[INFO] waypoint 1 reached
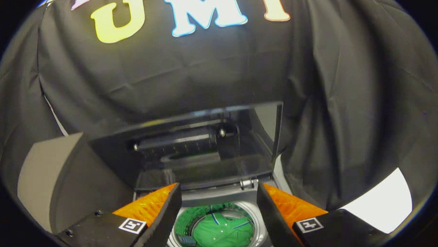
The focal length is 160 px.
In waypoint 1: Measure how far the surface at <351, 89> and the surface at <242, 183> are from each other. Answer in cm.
71.0cm.
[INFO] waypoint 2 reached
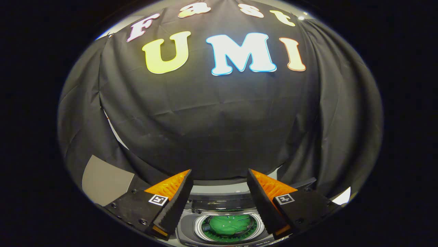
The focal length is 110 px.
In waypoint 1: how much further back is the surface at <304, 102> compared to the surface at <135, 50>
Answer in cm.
33.7cm.
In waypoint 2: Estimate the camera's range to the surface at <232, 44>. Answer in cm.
42.8cm.
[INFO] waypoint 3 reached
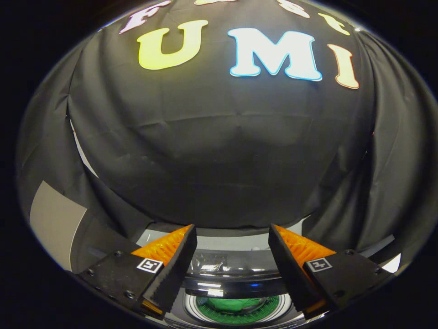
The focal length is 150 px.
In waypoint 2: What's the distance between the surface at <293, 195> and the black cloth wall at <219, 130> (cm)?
64.0cm.
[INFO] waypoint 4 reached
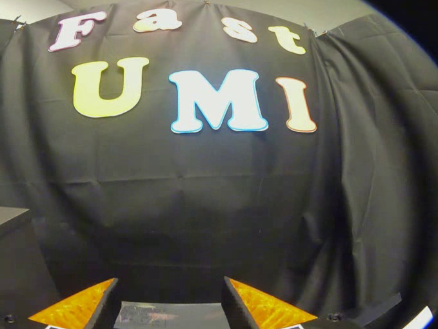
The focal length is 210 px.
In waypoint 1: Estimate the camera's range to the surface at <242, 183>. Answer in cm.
34.9cm.
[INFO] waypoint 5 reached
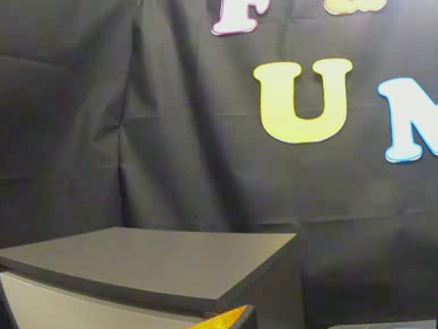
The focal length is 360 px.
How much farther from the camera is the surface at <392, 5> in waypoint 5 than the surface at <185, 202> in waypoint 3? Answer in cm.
24.8cm.
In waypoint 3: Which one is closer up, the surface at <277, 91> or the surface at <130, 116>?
The surface at <277, 91>.
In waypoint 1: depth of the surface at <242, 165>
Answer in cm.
32.6cm.
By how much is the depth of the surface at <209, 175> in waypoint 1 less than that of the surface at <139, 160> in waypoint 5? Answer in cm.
83.4cm.
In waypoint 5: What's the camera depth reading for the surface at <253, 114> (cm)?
114.4cm.
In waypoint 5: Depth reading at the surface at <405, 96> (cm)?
99.7cm.
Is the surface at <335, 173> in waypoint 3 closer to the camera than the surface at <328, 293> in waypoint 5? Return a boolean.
True
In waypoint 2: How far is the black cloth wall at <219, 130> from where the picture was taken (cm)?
69.3cm.
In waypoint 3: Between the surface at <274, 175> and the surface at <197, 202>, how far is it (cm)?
45.0cm.
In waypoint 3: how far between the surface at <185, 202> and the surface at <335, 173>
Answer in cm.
94.7cm.
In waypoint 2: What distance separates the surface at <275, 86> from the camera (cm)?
55.5cm.
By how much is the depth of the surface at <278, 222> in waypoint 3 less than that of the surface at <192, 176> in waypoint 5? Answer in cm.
21.4cm.
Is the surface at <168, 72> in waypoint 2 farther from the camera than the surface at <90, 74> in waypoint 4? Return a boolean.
False
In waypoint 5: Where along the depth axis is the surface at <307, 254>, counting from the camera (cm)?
102.7cm.
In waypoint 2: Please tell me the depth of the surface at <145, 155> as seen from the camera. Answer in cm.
73.7cm.
